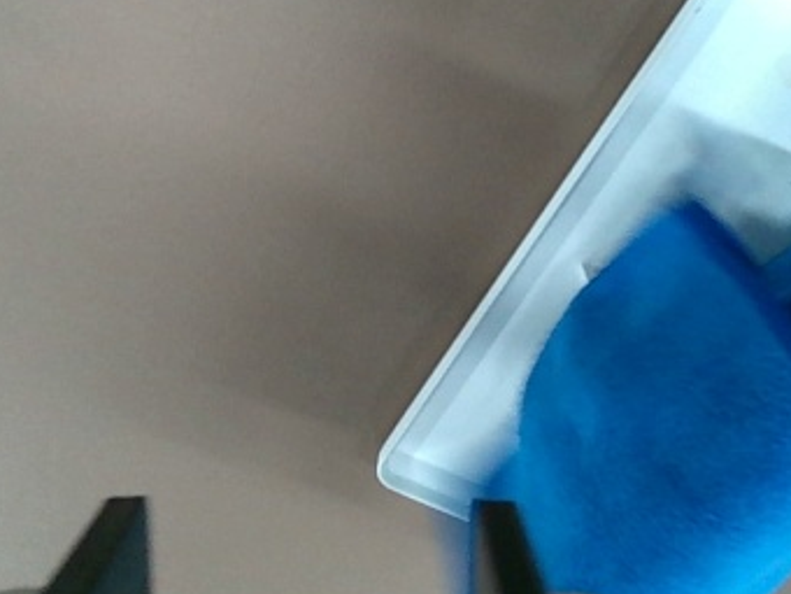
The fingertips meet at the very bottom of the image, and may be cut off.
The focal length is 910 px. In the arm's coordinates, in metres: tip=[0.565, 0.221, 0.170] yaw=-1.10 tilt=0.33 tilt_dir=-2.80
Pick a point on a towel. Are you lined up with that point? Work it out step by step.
Towel: pixel (701, 448)
Going straight down, the gripper lands at: (357, 210)
Error right in the picture ≈ 0.090 m
Error up in the picture ≈ -0.015 m
Picture right, in the arm's axes = (cos(yaw), sin(yaw)) = (cos(-1.10), sin(-1.10)) = (0.454, -0.891)
Picture up, in the arm's axes = (-sin(yaw), cos(yaw)) = (0.891, 0.454)
Move = error right × picture right + error up × picture up = 0.090 × (0.454, -0.891) + (-0.015) × (0.891, 0.454) = (0.027, -0.087) m
Goal = tip + move = (0.565, 0.221) + (0.027, -0.087) = (0.592, 0.134) m
Distance to move = √(0.027² + (-0.087)²) = 0.091 m
Lined up (within 0.02 m)? 0.091 ≥ 0.02, so no
